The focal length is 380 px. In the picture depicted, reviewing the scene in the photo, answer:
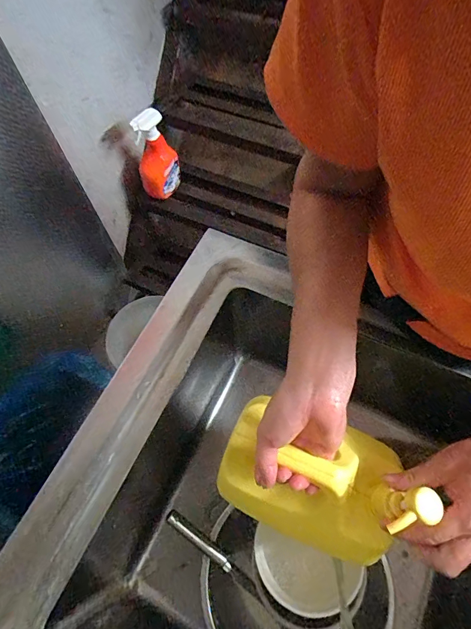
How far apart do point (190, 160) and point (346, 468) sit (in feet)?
3.45

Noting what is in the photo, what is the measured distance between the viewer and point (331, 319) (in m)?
0.34

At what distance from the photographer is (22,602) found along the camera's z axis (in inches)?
15.10

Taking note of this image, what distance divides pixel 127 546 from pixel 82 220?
960 millimetres

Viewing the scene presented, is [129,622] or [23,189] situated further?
[23,189]

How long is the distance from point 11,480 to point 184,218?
2.872ft

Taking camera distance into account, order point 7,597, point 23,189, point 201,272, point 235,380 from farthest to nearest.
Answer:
point 23,189
point 235,380
point 201,272
point 7,597

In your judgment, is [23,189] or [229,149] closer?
[23,189]

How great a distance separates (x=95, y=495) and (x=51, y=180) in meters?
0.91

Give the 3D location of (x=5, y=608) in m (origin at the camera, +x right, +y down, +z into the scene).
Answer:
(-0.234, 0.299, 0.382)

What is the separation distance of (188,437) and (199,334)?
0.29 metres

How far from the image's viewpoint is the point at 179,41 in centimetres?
107.1

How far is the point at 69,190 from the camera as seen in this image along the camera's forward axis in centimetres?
110.9

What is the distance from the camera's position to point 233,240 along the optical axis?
57.6cm

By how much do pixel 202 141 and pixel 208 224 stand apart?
260 millimetres

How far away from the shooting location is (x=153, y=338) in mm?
510

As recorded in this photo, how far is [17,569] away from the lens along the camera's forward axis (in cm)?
39.7

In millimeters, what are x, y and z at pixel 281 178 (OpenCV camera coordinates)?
(139, -410, 1138)

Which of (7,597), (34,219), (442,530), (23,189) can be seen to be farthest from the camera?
(34,219)

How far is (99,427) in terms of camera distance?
1.522ft

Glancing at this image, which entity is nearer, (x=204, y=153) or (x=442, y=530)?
(x=442, y=530)

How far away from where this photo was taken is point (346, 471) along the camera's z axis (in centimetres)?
36.4

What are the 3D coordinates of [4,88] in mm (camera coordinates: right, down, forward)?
(-451, -442, 734)
